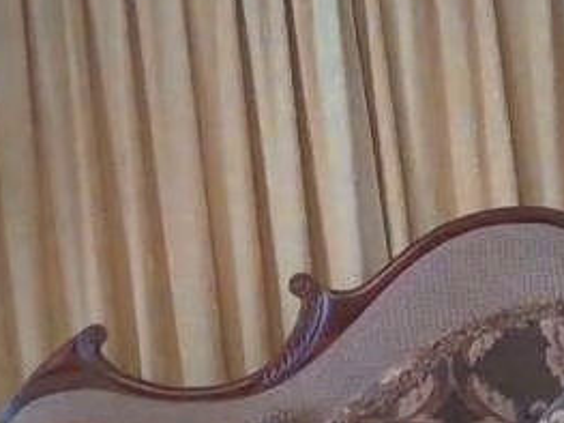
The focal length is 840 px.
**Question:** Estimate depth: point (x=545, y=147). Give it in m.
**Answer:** 2.63 m.

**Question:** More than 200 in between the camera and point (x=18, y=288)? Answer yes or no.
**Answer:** No.

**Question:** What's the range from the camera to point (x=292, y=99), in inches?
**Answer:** 104 in.

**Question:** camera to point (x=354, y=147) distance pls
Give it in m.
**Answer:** 2.62 m.

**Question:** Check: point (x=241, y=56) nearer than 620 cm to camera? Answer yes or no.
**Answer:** Yes.

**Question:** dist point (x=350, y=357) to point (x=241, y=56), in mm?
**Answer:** 1102 mm.

